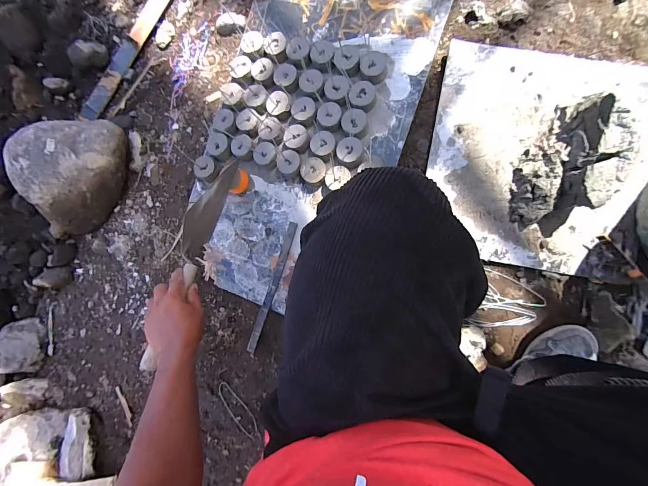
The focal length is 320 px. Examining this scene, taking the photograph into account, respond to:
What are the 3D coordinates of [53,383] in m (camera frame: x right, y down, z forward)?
(-0.724, 0.377, 0.846)

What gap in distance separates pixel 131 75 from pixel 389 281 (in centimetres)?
101.4

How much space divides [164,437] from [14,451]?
0.77 m

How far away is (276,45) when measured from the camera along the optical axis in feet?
2.27

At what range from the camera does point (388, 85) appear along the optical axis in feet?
2.17

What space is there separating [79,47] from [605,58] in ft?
4.17

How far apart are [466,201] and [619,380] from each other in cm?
36.4

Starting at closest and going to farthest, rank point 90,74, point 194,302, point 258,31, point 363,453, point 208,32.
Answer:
1. point 363,453
2. point 194,302
3. point 258,31
4. point 208,32
5. point 90,74

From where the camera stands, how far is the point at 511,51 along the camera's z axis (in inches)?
24.75

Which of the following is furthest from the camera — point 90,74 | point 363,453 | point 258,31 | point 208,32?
point 90,74

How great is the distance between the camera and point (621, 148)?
20.33 inches

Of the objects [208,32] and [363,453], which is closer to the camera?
[363,453]

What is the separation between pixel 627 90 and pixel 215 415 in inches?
42.04

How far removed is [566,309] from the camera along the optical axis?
2.113 ft

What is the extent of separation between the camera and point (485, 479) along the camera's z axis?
263 mm

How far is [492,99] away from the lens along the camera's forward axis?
0.64 m

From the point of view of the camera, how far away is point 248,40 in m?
0.72

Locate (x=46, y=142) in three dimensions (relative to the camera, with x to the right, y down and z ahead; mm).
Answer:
(-617, -223, 702)

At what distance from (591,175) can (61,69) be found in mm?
1370

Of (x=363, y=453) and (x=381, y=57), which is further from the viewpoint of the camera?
(x=381, y=57)

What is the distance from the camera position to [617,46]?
2.068 feet

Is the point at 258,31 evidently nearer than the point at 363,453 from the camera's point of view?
No

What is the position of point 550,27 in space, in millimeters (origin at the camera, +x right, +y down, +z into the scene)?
(463, -440, 646)
